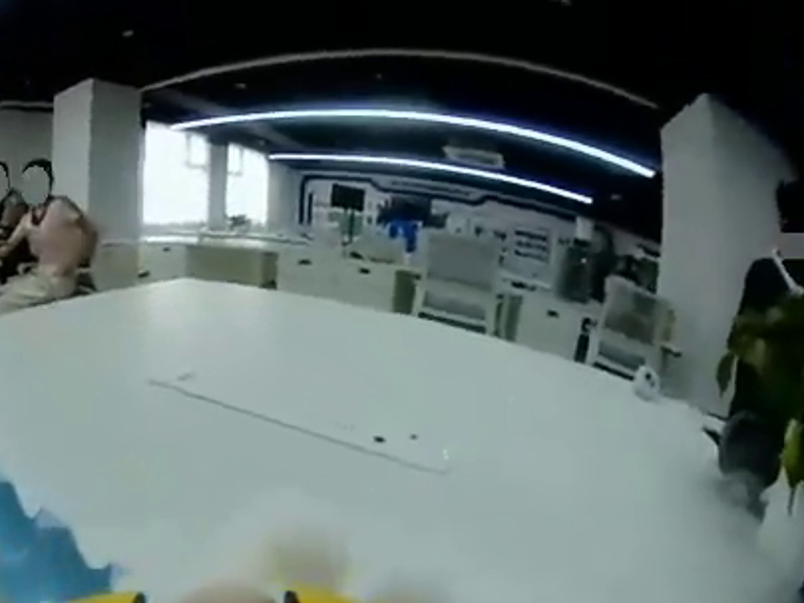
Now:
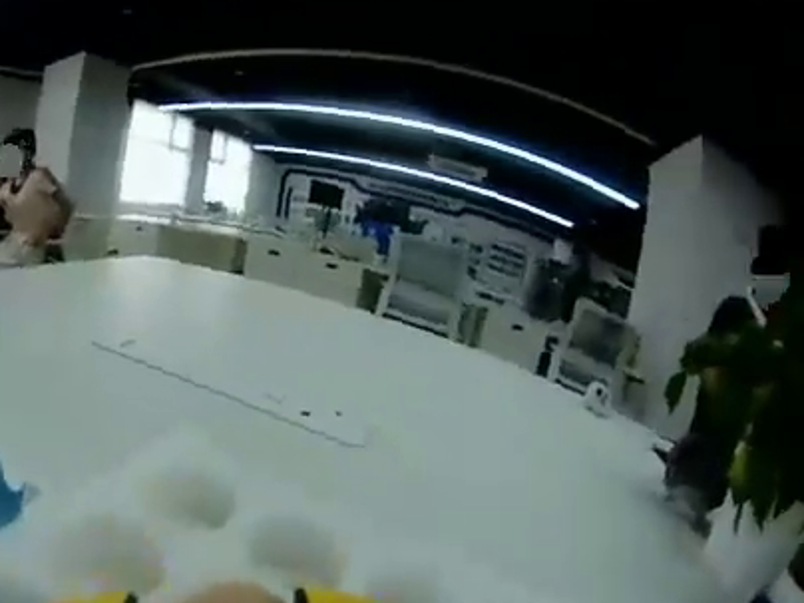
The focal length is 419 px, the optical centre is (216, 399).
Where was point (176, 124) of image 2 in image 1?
[191, 141]
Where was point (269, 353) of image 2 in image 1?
[327, 374]
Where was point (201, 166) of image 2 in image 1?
[221, 181]
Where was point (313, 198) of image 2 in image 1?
[334, 201]
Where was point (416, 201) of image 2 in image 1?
[437, 195]
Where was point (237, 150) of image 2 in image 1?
[254, 161]
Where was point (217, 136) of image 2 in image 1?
[233, 149]
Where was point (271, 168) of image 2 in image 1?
[289, 176]
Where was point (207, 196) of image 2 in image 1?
[230, 210]
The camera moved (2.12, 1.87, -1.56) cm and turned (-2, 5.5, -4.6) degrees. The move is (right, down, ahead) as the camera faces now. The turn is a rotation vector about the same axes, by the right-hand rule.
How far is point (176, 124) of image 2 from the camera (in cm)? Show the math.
Same point in image 1: (191, 141)
Lens distortion: too large to triangulate
Depth ≈ 504.7 cm
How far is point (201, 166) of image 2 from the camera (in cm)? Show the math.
Same point in image 1: (221, 181)
Lens distortion: too large to triangulate
Depth ≈ 557.1 cm
